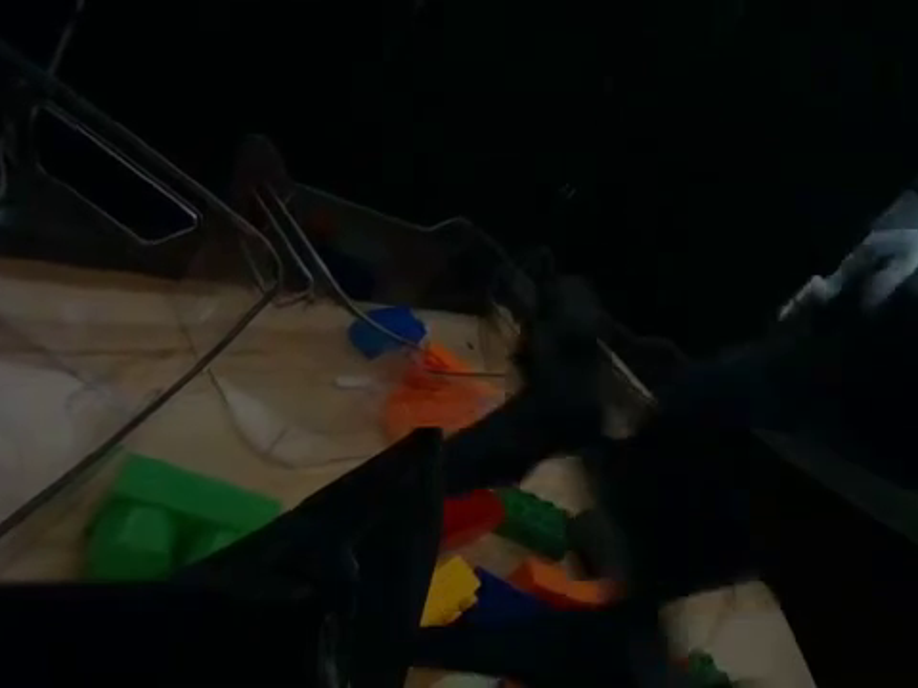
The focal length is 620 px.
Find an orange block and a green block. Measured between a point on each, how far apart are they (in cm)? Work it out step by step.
Orange block: at (542, 580), depth ≈ 37.5 cm
Green block: at (538, 518), depth ≈ 43.6 cm
Difference in the image plane ≈ 2.1 cm
Depth difference = 43.6 − 37.5 = 6.1 cm
Distance = √(difference in the image plane² + depth difference²) = √(2.1² + 6.1²) = 6.5 cm
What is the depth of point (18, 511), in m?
0.233
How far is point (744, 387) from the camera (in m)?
0.191
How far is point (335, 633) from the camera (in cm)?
6.1
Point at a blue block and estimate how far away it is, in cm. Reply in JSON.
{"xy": [393, 316], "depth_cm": 51.5}
